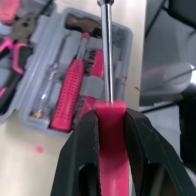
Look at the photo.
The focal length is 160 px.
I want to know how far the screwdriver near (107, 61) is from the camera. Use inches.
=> ~3.6 in
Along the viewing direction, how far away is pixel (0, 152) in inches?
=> ~6.8 in
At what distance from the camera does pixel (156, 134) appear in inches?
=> ~2.6 in
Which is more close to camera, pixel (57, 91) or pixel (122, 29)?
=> pixel (57, 91)
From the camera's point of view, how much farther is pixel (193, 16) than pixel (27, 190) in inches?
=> ~25.6 in
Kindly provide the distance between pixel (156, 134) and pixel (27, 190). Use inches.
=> ~6.5 in
